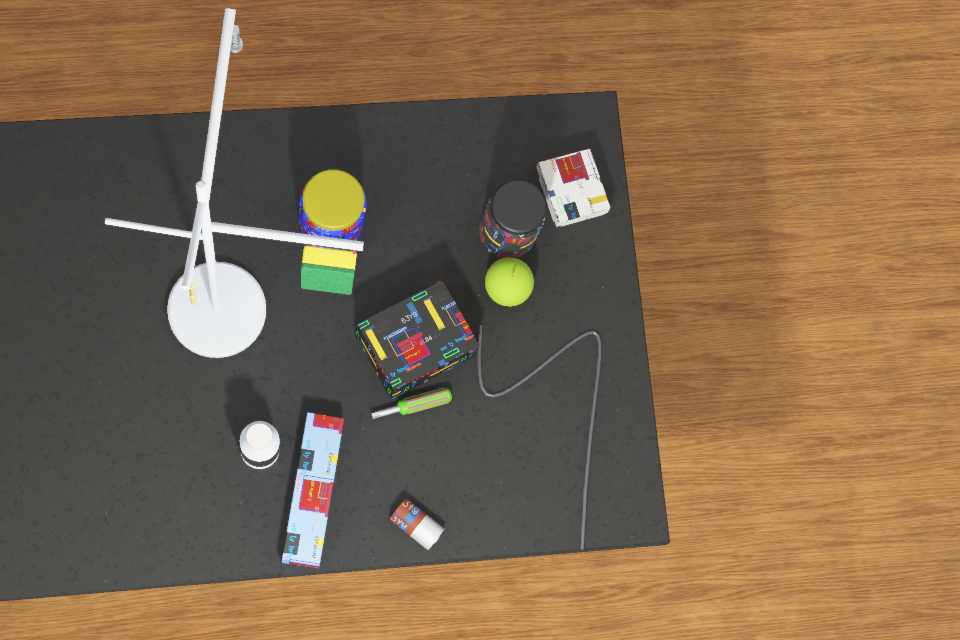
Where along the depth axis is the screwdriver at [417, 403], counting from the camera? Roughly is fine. 2.2 metres
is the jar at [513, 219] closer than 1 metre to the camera no
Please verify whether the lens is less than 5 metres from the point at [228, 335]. yes
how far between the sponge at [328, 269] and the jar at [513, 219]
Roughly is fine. 0.4 metres
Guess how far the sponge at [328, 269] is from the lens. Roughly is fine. 1.9 metres
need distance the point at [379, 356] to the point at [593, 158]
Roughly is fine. 0.4 metres
